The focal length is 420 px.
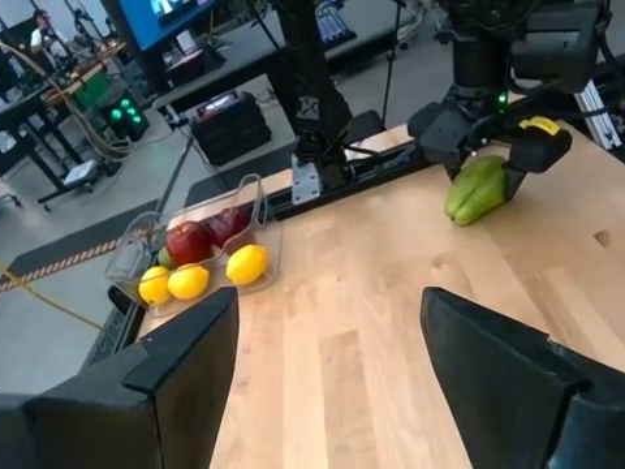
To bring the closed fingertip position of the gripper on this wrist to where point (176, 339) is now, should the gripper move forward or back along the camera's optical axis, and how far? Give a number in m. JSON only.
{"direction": "back", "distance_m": 0.036}

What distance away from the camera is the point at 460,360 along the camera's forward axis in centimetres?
9.1

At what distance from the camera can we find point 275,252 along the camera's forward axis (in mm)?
688

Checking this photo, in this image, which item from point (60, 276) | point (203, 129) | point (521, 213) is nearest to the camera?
point (521, 213)

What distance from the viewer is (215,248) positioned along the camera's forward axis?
0.687 m

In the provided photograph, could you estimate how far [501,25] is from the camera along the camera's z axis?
0.410 metres

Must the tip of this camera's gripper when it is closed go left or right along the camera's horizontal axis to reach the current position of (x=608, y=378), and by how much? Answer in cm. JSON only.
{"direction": "right", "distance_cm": 3.7}

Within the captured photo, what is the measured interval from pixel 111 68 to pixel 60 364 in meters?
3.894

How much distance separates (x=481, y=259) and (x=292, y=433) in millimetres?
296

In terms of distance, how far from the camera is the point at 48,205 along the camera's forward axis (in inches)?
172.15

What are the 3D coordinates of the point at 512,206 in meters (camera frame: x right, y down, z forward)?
(0.263, -0.037, 0.565)

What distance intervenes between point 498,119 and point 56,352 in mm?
2529

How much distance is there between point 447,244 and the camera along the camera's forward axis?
1.824ft

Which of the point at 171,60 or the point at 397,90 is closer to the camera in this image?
the point at 171,60

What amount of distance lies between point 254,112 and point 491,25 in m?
3.068

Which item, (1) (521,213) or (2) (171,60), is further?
(2) (171,60)

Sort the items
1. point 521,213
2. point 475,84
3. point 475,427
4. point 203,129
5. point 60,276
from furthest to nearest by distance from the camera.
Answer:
point 203,129
point 60,276
point 521,213
point 475,84
point 475,427

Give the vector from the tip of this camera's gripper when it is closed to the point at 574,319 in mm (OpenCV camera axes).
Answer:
(248, 62, 305)

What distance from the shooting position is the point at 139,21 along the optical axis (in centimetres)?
110.2

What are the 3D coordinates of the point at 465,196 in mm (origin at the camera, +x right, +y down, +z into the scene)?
(198, -50, 556)

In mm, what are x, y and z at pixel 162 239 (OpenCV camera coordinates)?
(-272, 8, 750)

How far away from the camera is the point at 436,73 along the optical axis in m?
3.159

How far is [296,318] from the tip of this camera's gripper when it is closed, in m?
0.455

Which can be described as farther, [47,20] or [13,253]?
[47,20]

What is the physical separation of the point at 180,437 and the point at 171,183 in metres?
3.662

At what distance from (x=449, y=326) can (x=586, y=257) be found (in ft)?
1.487

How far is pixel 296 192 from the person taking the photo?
2.506 ft
